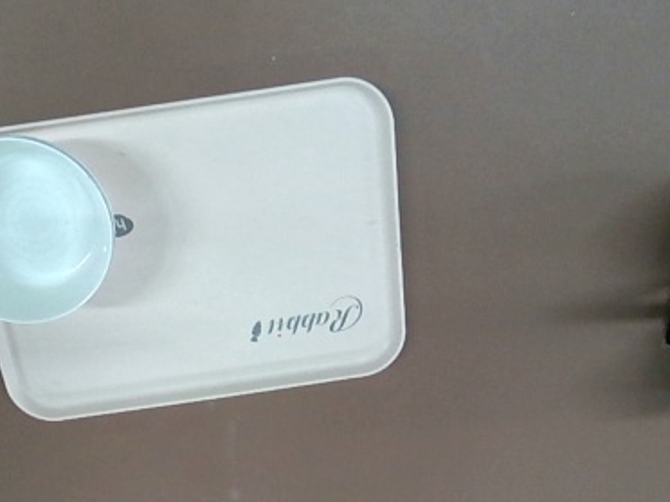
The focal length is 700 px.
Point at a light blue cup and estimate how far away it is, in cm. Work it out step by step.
Location: (17, 218)
Opposite edges: (17, 137), (17, 321)
Apparent size = 321 - 137 = 184 px
Physical size ≈ 11.9 cm
Depth = focal length * physical size / apparent size = 700 * 11.9 / 184 = 45.3 cm
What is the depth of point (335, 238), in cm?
50.8
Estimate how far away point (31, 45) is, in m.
0.454
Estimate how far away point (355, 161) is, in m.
0.488
